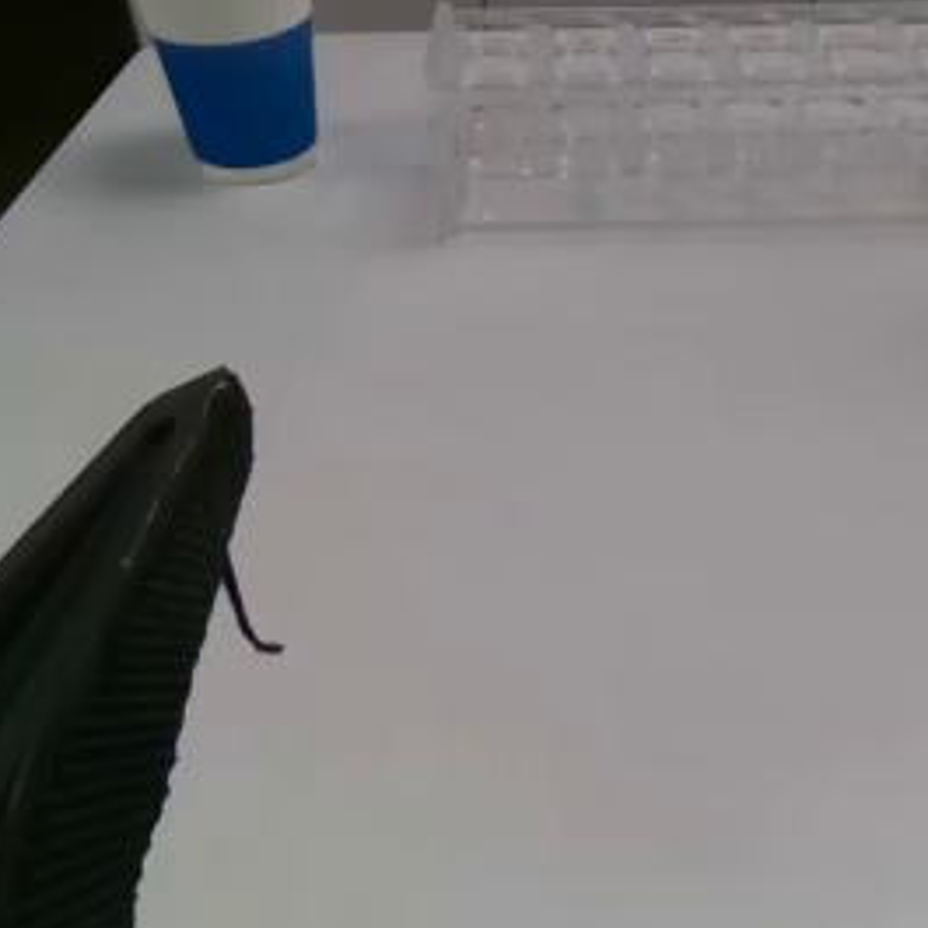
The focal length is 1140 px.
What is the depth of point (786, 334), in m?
0.426
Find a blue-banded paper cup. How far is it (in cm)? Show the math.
Pixel: (225, 19)
Opposite edges: (163, 64), (310, 58)
Apparent span = sqrt((310 - 163)^2 + (64 - 58)^2) = 147 px
Real span: about 6.3 cm
Depth = focal length * real span / apparent span = 1140 * 6.3 / 147 = 48.9 cm
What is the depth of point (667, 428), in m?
0.385
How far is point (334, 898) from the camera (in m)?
0.261
